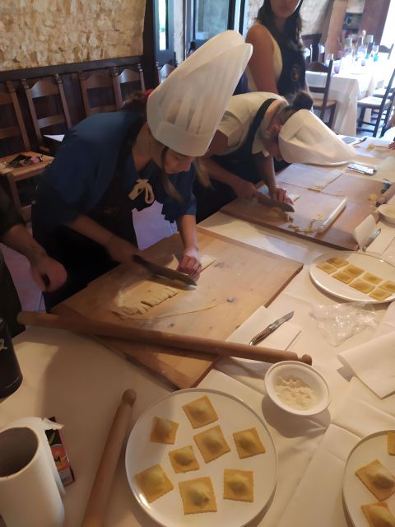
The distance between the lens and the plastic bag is 130 cm.
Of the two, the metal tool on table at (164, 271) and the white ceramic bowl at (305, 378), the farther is the metal tool on table.
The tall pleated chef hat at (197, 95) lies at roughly 124 cm from the camera.
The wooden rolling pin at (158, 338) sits 119 cm from the camera.
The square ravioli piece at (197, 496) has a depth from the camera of 95 cm.
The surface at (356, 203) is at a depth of 191 cm.
